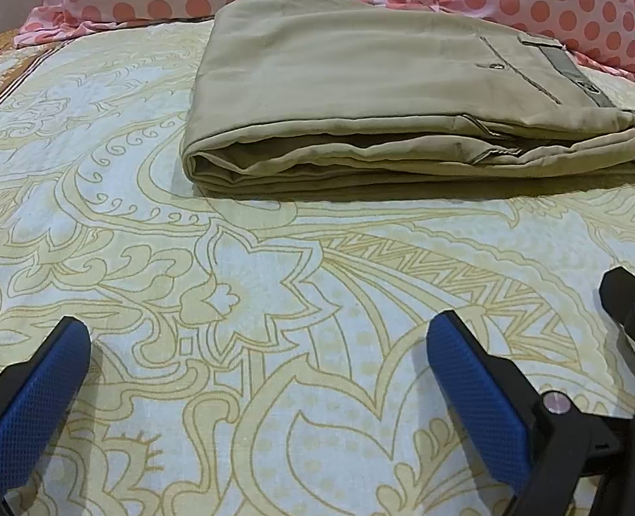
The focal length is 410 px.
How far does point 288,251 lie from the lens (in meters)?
0.139

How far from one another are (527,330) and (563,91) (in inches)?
8.26

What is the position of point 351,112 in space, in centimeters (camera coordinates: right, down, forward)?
(1.6, -6.3, 17.1)

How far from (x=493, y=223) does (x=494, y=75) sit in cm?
13.3

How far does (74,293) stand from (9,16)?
58.3 centimetres

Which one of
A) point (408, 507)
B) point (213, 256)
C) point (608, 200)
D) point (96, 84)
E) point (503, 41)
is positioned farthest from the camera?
point (503, 41)

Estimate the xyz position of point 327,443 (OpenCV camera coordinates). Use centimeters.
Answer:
(0.4, 4.6, 9.3)

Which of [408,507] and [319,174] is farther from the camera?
[319,174]

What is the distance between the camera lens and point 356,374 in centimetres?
10.8

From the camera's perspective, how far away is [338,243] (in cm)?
14.5

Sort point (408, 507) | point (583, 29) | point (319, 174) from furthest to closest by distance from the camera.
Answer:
1. point (583, 29)
2. point (319, 174)
3. point (408, 507)

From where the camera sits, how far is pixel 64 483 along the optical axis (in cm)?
7.4

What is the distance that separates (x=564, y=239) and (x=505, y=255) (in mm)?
40

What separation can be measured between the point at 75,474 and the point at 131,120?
17.9cm

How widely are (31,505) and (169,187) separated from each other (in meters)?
0.128

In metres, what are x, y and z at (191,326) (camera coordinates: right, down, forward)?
(-0.036, 0.020, 0.113)

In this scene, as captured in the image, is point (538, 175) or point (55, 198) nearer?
point (55, 198)

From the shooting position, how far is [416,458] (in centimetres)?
9.1

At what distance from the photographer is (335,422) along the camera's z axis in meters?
0.097

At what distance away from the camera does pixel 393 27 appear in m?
0.283

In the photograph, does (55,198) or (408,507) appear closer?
(408,507)

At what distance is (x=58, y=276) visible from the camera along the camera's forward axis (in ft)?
0.361

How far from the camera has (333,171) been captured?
167mm
